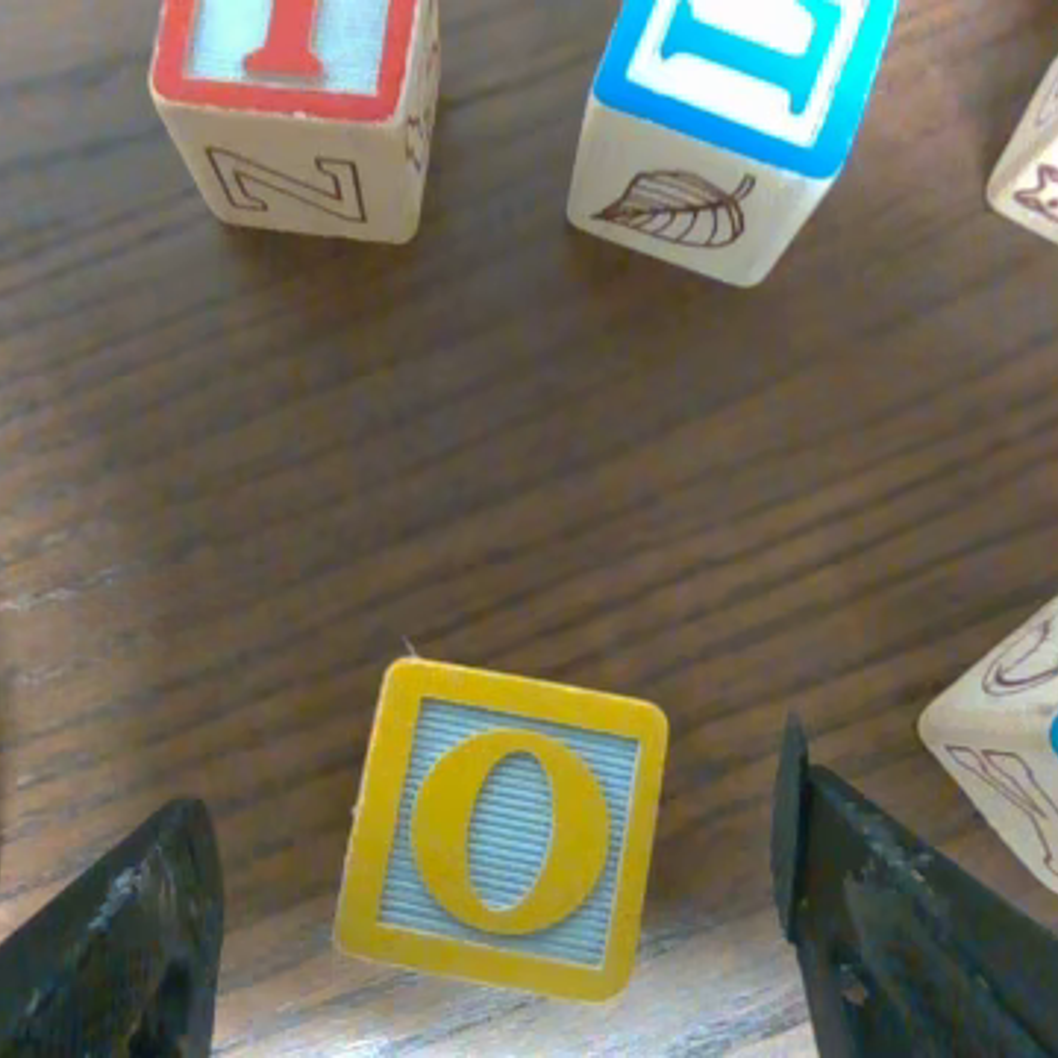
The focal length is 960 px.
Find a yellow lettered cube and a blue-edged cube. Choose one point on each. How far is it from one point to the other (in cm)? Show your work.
Yellow lettered cube: at (498, 862), depth ~ 9.3 cm
Blue-edged cube: at (733, 86), depth ~ 10.9 cm
Difference across the image ~ 8.7 cm
Depth difference = 10.9 - 9.3 = 1.6 cm
Straight-line distance = sqrt(difference across the image**2 + depth difference**2) = sqrt(8.7**2 + 1.6**2) = 8.8 cm
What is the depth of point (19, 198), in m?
0.137
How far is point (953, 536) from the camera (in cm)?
13.1
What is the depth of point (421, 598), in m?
0.128
